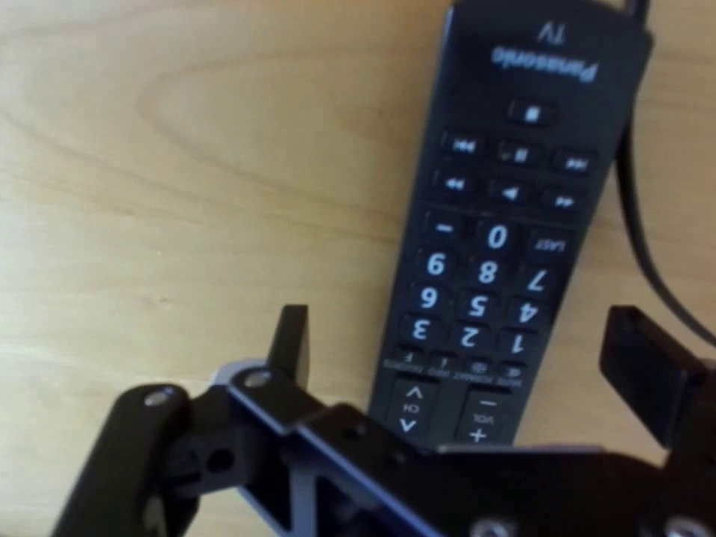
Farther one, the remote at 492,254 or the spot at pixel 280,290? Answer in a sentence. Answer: The spot at pixel 280,290 is further away.
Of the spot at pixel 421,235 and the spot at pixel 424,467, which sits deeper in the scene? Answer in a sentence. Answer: The spot at pixel 421,235 is further.
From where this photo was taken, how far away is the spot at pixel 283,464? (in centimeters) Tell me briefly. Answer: Approximately 10.1 centimetres.
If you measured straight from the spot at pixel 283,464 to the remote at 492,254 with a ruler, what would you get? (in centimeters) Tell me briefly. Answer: roughly 8.2 centimetres
